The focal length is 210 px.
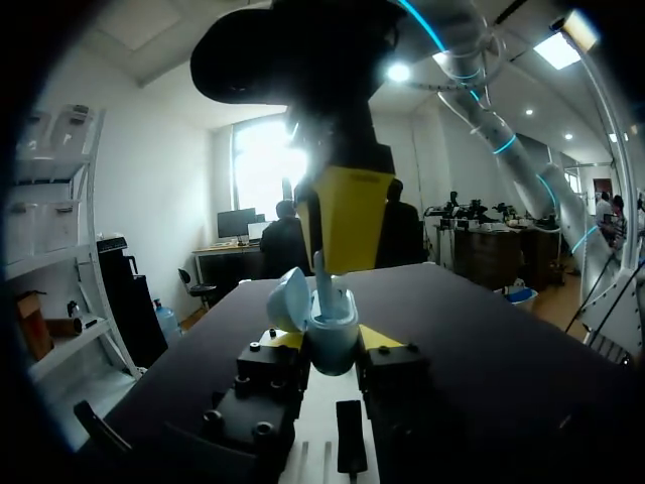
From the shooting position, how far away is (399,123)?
2.626m

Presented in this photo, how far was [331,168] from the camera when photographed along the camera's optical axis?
0.067 meters

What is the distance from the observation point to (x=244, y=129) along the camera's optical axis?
105.12 inches

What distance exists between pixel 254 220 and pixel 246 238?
0.821ft

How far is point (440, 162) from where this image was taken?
2.495 metres

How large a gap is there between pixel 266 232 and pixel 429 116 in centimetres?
273.1

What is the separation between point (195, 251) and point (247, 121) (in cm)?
207.1

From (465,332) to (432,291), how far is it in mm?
188

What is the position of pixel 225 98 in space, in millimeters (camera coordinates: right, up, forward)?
(-67, 93, 96)

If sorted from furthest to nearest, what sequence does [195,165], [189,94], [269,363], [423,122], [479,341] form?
[423,122], [195,165], [189,94], [479,341], [269,363]

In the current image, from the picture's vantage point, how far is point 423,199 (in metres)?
2.837

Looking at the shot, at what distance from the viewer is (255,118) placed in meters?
2.633

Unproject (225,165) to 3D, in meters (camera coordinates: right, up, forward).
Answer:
(-1.600, 1.212, 2.727)

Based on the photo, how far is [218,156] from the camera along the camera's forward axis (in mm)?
2700

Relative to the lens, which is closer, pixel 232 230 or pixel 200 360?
pixel 200 360

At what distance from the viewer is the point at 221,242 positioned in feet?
8.959

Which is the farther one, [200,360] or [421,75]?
[421,75]

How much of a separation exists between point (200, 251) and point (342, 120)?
2.498 meters

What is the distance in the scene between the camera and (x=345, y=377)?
22.0 centimetres

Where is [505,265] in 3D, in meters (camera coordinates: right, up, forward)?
(1.392, -0.152, 1.280)

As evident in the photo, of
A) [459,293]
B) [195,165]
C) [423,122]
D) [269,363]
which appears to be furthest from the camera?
[423,122]

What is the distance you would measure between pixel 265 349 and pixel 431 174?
3189mm

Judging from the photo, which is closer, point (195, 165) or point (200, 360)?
point (200, 360)
